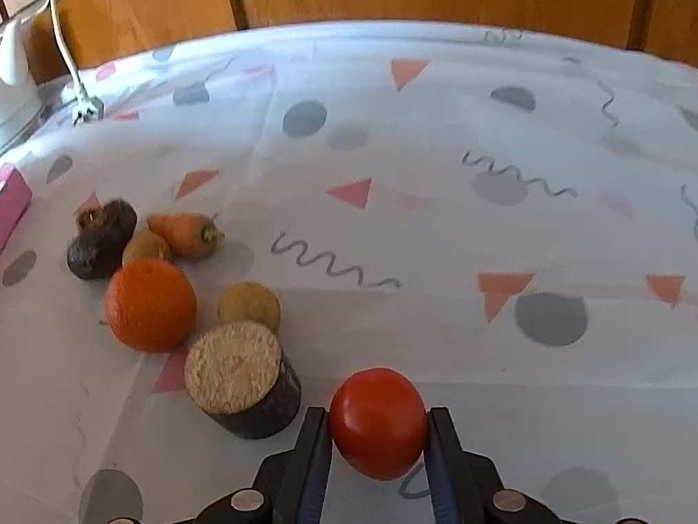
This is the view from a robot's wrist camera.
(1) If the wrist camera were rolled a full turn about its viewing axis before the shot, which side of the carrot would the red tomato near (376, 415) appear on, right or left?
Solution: right
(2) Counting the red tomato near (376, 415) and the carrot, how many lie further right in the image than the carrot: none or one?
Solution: one
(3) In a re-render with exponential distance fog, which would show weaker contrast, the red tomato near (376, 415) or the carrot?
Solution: the carrot
